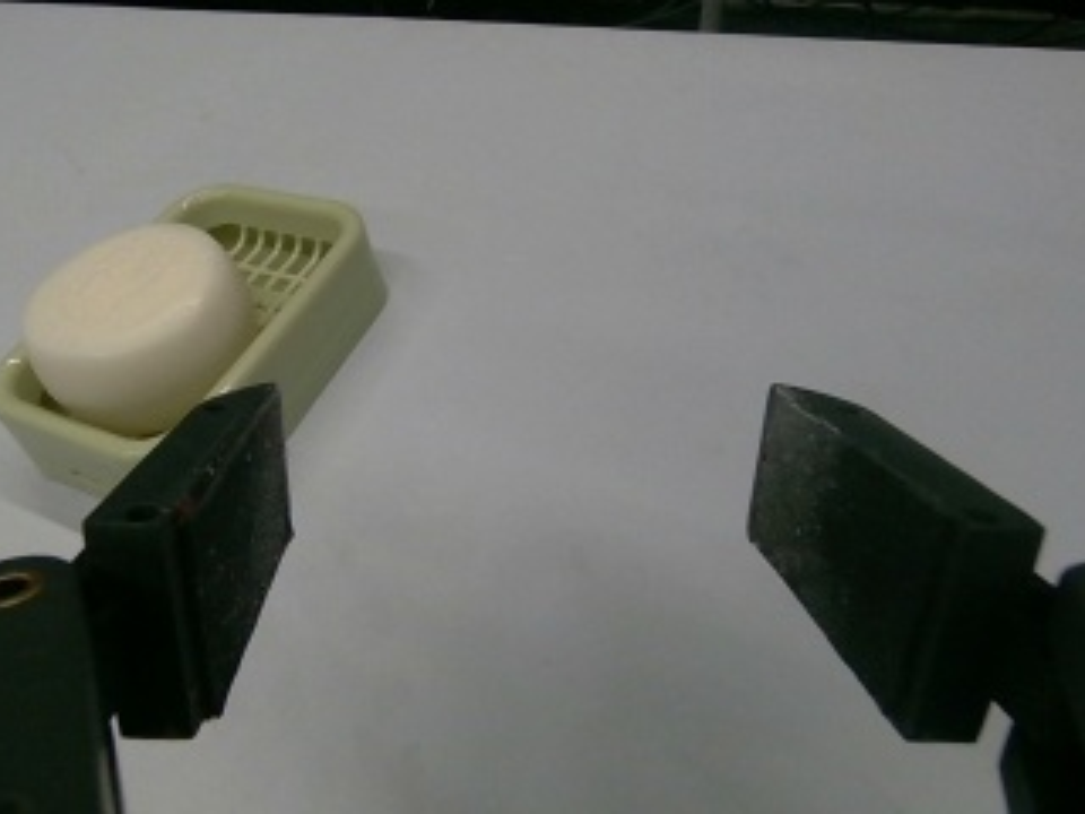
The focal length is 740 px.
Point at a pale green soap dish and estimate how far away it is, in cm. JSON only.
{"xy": [293, 242], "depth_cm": 28.0}
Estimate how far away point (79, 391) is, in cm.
20.6
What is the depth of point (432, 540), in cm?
20.7
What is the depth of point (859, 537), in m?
0.081
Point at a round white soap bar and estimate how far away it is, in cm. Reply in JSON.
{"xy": [140, 327], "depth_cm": 20.5}
